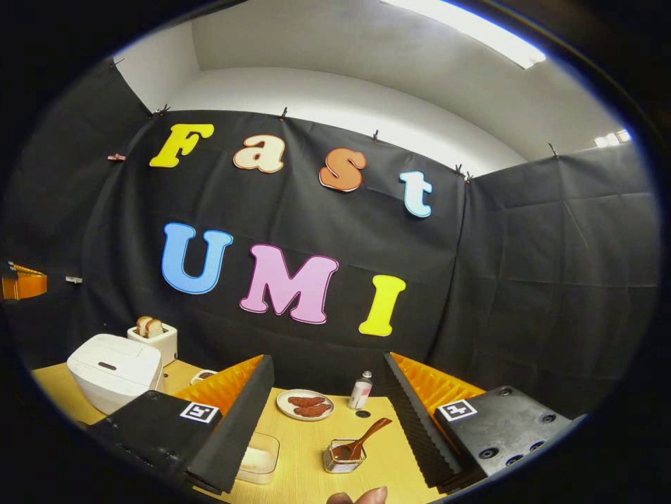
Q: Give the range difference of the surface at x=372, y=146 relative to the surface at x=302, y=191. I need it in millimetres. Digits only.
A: 141
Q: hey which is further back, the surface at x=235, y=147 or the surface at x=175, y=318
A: surface at x=235, y=147
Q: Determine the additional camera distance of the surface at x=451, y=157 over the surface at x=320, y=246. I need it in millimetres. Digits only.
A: 464
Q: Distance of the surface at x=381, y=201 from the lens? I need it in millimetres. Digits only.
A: 1021
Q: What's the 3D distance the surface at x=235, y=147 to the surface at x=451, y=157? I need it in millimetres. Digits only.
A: 1445
